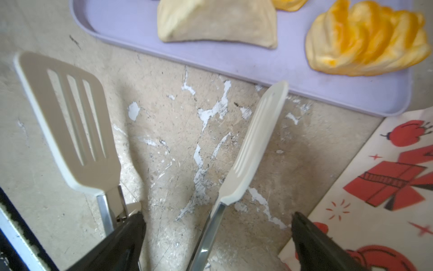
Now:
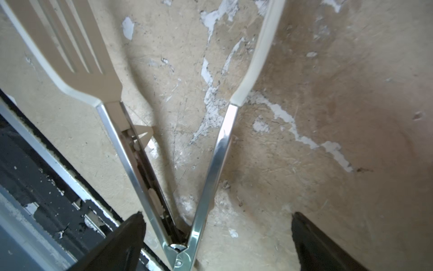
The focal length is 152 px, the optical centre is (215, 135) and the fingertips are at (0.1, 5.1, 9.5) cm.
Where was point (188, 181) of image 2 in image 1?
[169, 260]
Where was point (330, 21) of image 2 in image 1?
[292, 129]
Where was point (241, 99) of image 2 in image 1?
[231, 202]
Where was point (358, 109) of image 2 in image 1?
[313, 197]
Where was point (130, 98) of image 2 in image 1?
[123, 172]
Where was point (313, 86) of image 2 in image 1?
[281, 176]
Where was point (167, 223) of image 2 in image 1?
out of view
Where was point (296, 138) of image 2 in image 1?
[269, 219]
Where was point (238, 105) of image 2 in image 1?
[226, 204]
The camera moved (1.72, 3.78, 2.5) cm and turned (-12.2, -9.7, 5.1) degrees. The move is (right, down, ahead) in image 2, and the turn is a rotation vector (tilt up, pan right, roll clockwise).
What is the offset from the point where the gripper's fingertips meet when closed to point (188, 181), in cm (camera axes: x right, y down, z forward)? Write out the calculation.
Match in image 1: (169, 260)
Lens distortion: small, but non-square pixels can throw off triangulation
Depth by eye ~ 14.2 cm
Right of the camera ~ -2.5 cm
Down from the camera ~ 4.1 cm
From the fingertips = (right, down, depth) - fingertips = (-2.5, 4.1, 14.2) - (0.1, 5.1, 9.5) = (-2.6, -1.0, 4.7) cm
Between the fingers? no
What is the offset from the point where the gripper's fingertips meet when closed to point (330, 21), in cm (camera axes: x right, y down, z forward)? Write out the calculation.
Match in image 1: (292, 129)
Lens distortion: small, but non-square pixels can throw off triangulation
Depth by eye ~ 12.3 cm
Right of the camera ~ 9.4 cm
Down from the camera ~ -8.6 cm
From the fingertips = (right, down, depth) - fingertips = (9.4, -8.6, 12.3) - (0.1, 5.1, 9.5) = (9.3, -13.7, 2.8) cm
Between the fingers? no
